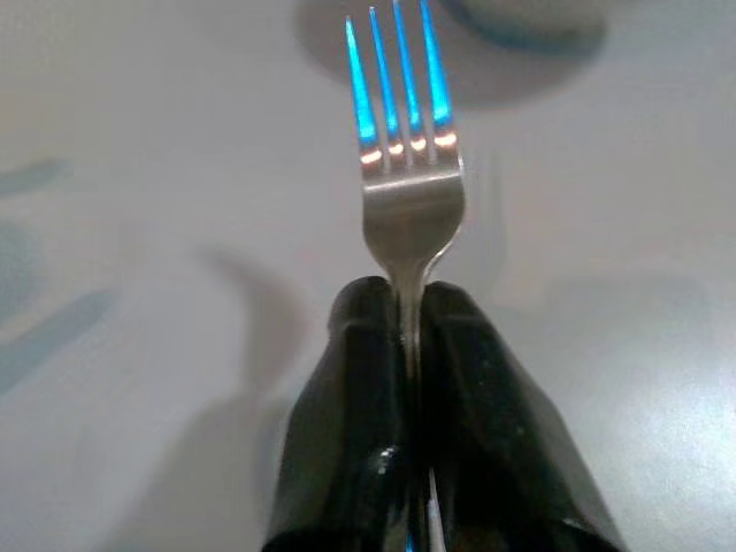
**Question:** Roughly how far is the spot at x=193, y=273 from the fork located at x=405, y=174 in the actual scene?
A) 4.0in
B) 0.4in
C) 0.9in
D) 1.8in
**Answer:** A

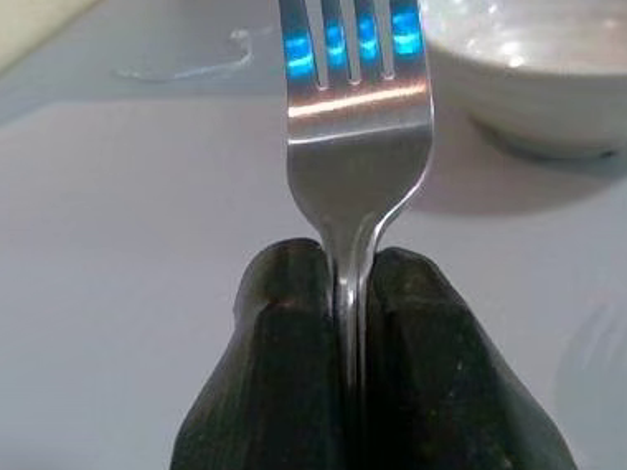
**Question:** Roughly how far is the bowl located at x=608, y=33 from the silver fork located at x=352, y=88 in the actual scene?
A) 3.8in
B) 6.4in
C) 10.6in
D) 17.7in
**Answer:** C

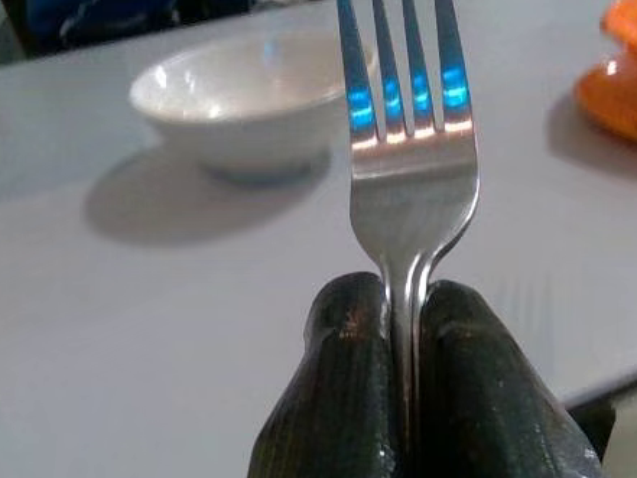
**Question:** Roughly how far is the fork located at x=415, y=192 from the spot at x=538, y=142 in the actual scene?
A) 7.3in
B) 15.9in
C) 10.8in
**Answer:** C

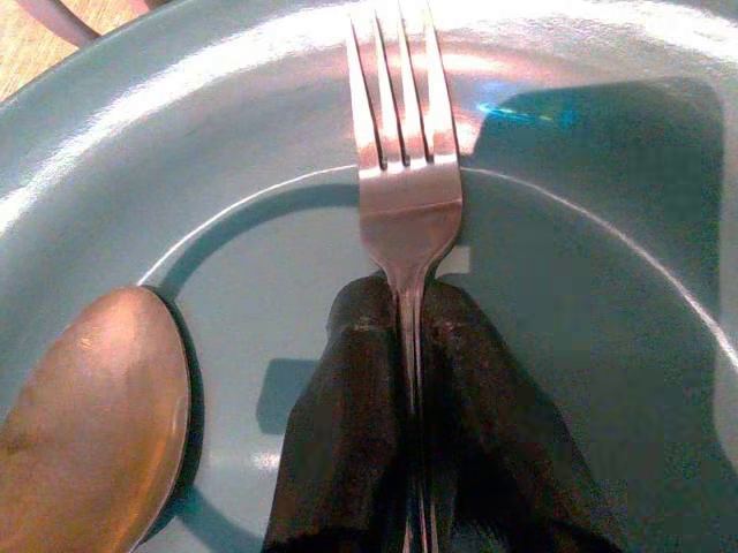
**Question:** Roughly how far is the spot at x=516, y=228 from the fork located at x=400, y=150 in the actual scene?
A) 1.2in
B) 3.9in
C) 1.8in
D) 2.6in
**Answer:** A

